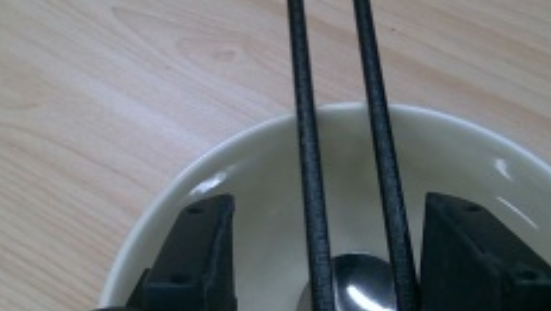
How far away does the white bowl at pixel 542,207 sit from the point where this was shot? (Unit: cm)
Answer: approximately 12.6 centimetres
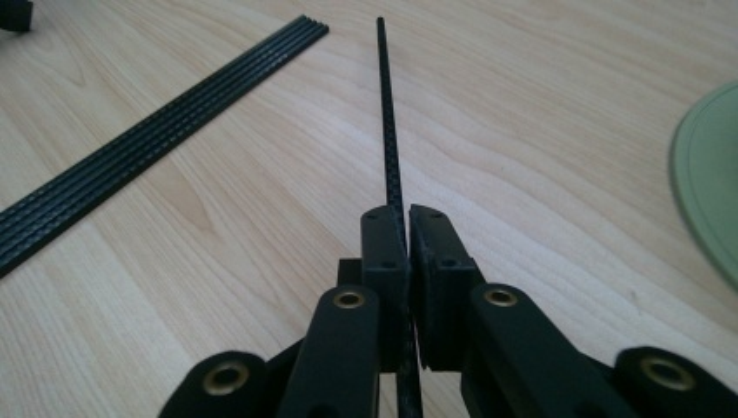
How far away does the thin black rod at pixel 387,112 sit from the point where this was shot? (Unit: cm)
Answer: approximately 17.4 centimetres
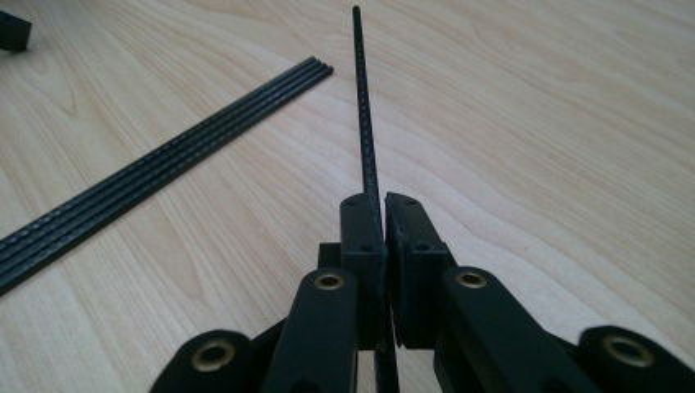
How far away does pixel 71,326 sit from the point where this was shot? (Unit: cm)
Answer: approximately 14.4 centimetres
